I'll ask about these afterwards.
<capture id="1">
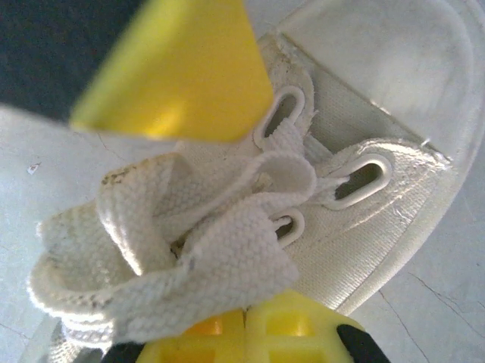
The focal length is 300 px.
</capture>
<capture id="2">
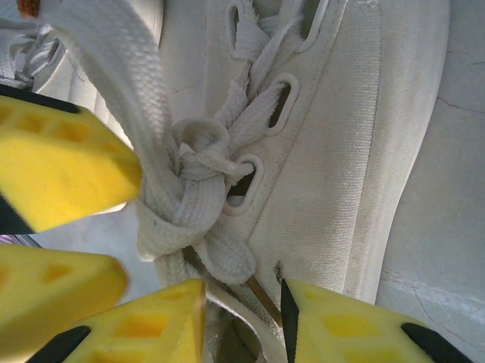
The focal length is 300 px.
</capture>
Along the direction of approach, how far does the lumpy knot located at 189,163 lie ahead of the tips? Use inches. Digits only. 1.0
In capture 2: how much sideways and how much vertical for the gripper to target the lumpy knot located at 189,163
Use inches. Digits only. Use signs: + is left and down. [0.7, -1.3]
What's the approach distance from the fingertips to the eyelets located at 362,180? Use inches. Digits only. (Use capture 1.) 0.7
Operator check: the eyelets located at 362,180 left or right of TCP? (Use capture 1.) right
